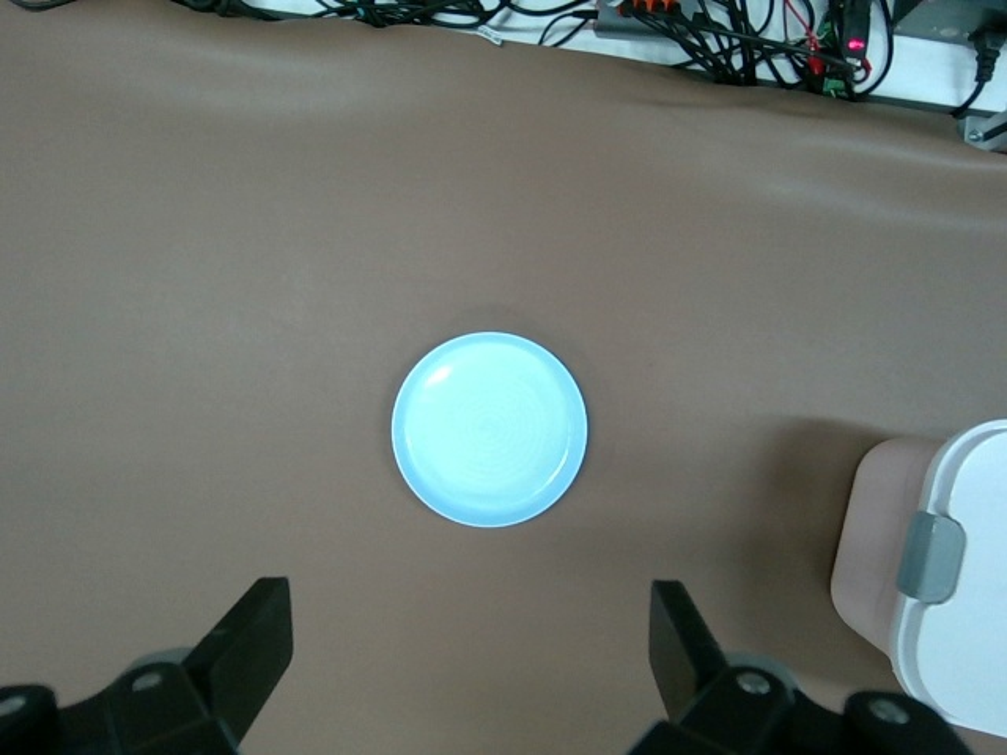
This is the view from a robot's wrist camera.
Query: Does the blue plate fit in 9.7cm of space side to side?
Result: no
